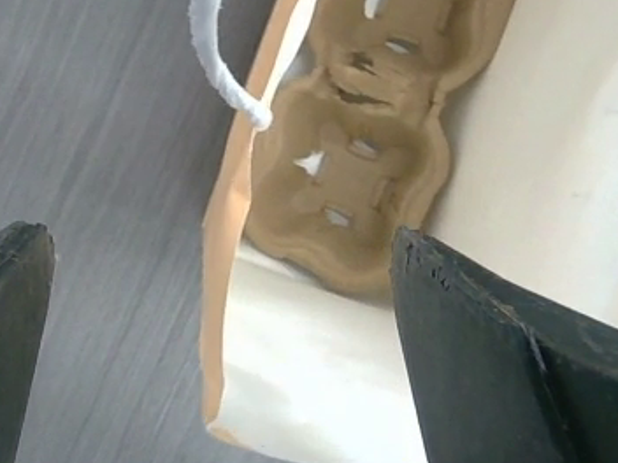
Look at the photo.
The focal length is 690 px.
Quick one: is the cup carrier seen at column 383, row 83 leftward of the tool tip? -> no
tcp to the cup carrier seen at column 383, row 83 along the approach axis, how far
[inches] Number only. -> 6.9
